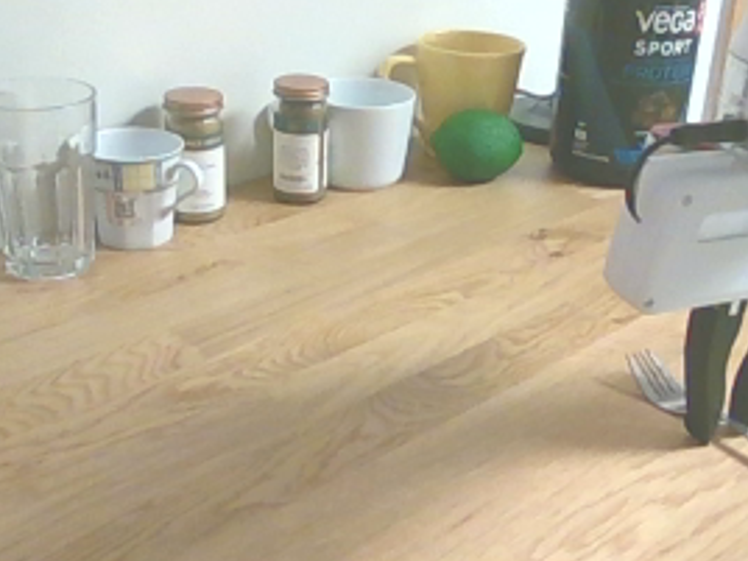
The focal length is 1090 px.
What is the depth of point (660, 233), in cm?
53.8
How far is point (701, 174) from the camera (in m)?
0.534
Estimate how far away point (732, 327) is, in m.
0.600
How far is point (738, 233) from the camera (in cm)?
56.1
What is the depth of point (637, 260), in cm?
54.8
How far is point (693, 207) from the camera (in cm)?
54.0
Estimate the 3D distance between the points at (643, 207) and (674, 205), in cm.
1.6
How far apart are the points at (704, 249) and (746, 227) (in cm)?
2.7
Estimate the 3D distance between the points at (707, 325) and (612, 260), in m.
0.073
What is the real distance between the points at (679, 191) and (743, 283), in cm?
8.0
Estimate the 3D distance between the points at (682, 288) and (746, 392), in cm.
13.3
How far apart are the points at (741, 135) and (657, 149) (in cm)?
5.0
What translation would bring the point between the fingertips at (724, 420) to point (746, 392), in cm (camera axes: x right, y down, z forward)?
1.6, -1.6, 0.8
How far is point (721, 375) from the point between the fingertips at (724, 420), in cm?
4.8
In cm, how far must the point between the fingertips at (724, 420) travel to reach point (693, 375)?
4.9
